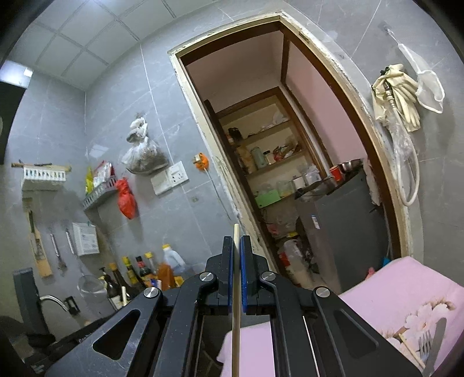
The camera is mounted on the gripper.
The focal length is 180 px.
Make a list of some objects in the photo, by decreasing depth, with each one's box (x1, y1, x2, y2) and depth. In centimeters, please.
clear plastic bag: [272, 111, 289, 126], 187.1 cm
clear plastic bag: [304, 164, 322, 186], 173.9 cm
metal bowl: [338, 159, 362, 174], 103.1 cm
gray refrigerator: [296, 169, 388, 294], 93.0 cm
white wall socket: [151, 161, 188, 195], 70.9 cm
red plastic bag: [115, 177, 137, 219], 68.5 cm
white plastic basket: [82, 175, 117, 210], 67.1 cm
clear plastic bag: [121, 136, 168, 174], 64.1 cm

